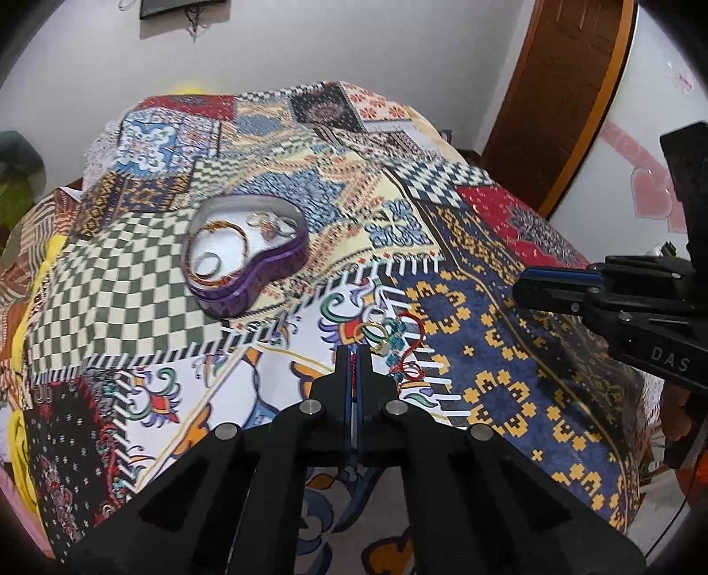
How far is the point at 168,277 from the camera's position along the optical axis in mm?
187

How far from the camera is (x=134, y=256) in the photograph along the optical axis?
7.39 inches

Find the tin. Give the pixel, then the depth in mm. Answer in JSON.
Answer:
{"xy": [248, 254], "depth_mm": 179}

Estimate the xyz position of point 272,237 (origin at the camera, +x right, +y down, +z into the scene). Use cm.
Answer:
(-6.0, -3.4, 18.9)

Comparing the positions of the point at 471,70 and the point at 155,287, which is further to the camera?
the point at 471,70

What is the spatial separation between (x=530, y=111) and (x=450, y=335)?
2.049 meters

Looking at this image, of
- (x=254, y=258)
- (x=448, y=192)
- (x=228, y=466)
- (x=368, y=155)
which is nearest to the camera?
(x=228, y=466)

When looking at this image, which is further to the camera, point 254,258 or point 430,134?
point 430,134

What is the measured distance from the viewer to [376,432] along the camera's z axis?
0.073m

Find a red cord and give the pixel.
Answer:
(354, 367)

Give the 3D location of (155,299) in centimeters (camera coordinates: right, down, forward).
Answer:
(-16.0, 1.1, 17.5)

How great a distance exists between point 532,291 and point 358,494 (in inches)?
5.09

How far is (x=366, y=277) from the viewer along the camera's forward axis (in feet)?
0.548

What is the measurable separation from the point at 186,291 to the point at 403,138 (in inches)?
20.68

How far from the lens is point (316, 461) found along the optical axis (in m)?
0.067

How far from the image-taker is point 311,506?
0.082 m

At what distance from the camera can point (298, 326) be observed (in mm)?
154

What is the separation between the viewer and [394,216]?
0.689 ft
